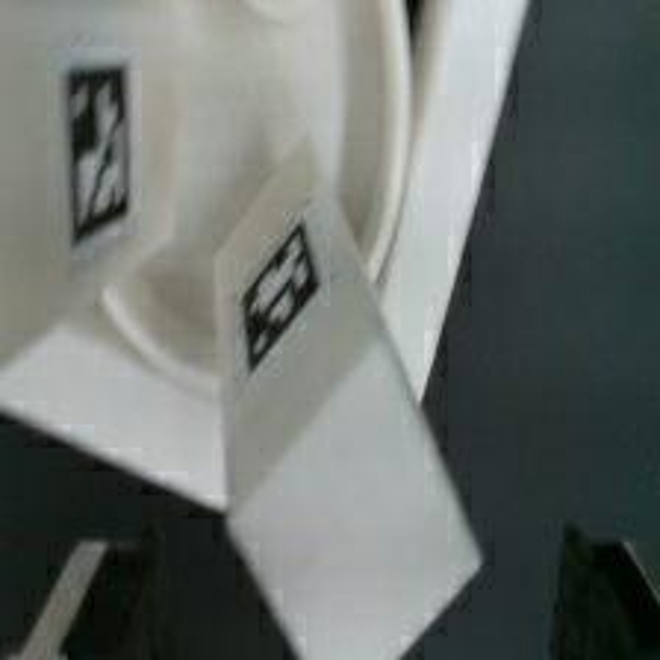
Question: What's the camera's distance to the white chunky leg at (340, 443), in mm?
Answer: 86

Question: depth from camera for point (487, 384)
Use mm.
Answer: 190

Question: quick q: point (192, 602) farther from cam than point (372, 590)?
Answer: yes

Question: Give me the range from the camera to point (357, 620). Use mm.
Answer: 93

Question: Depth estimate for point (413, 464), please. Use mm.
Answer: 88

